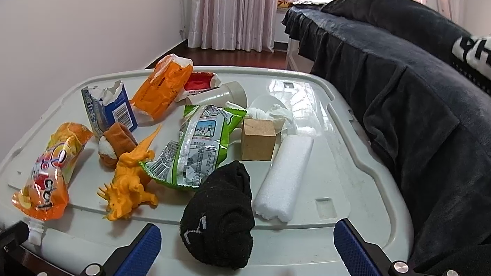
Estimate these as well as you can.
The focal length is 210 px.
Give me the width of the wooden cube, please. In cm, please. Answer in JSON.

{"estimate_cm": 3.8}

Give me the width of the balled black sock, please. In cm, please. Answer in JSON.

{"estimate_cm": 4.8}

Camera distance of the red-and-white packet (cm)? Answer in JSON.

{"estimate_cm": 33.4}

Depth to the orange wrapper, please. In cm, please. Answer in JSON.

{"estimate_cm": 28.1}

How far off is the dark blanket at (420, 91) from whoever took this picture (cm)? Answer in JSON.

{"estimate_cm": 18.3}

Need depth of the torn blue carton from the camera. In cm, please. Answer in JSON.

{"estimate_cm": 22.5}

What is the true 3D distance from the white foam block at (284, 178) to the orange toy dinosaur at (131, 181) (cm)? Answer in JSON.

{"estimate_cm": 14.0}

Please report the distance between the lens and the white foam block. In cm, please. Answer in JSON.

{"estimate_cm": 20.1}

